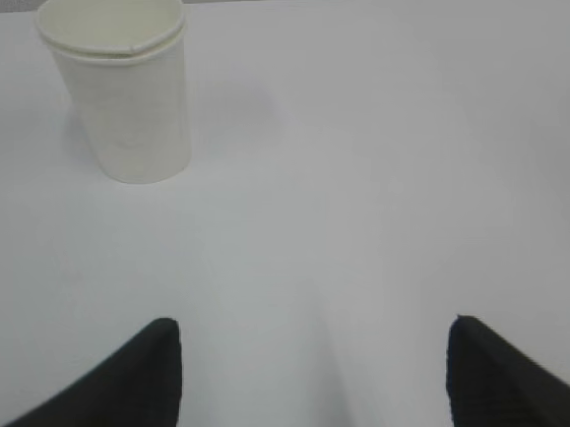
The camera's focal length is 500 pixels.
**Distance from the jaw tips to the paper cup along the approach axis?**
roughly 5.3 in

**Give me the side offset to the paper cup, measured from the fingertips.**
left 3.4 in

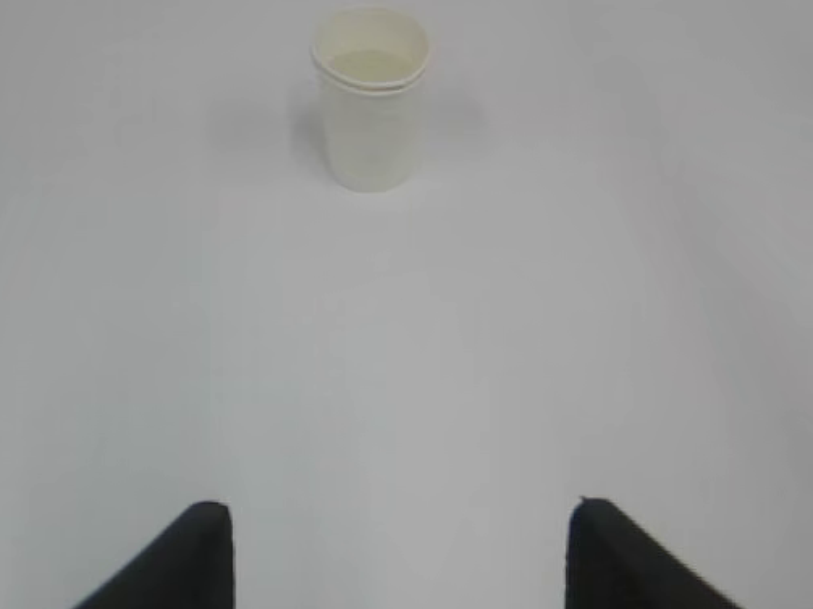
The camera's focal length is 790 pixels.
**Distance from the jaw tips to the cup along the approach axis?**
roughly 16.5 in

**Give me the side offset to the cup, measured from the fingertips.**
left 0.6 in

